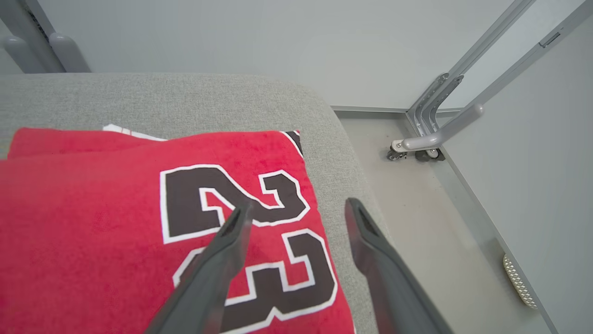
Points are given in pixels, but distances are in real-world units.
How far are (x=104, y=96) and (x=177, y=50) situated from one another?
1.043 ft

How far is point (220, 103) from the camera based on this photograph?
25.7 cm

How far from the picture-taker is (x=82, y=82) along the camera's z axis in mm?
230

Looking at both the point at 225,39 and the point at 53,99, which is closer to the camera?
the point at 53,99

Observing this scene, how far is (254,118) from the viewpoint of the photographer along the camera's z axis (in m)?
0.255

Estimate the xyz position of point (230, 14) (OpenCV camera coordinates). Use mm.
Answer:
(-125, -292, 435)

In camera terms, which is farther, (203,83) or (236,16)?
(236,16)

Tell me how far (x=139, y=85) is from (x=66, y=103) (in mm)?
67

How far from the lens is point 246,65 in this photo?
21.43 inches

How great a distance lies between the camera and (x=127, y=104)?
0.745 ft

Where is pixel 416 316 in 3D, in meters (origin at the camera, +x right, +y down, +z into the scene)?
(0.030, 0.037, 0.056)

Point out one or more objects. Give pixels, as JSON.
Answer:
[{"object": "folded shirt", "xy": [93, 222]}]

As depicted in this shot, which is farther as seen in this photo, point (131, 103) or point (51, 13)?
point (51, 13)

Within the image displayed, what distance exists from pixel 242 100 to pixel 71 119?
0.530 ft

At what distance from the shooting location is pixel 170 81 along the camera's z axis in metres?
0.260

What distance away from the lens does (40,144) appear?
13.6 centimetres

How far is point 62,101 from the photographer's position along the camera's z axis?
8.32 inches

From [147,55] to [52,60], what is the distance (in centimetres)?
17.1
